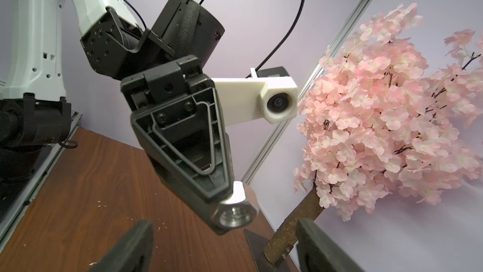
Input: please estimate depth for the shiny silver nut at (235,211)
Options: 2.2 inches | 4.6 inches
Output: 4.6 inches
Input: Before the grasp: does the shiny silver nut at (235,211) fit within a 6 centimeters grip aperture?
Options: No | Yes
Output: Yes
